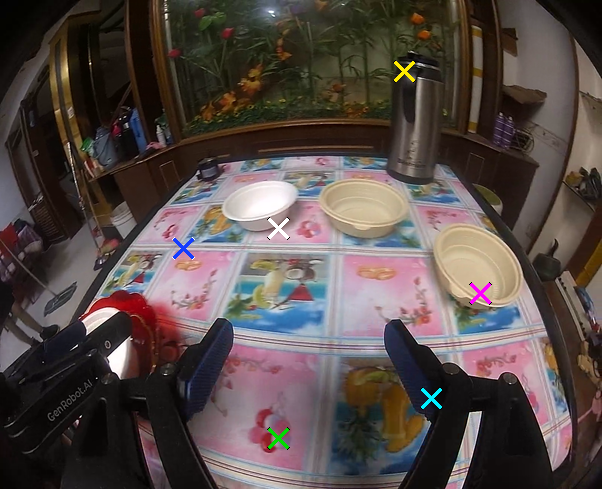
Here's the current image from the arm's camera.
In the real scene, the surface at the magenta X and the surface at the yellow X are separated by forty-four centimetres, point to point.
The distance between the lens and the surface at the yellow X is thirty-two centimetres.
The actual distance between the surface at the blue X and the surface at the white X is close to eighteen centimetres.
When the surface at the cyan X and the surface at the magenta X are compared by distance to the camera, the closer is the surface at the cyan X.
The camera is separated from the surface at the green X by seventeen centimetres.
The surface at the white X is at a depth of thirty-nine centimetres.
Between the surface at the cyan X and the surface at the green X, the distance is seventeen centimetres.
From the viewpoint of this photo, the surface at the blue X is thirty-eight centimetres away.
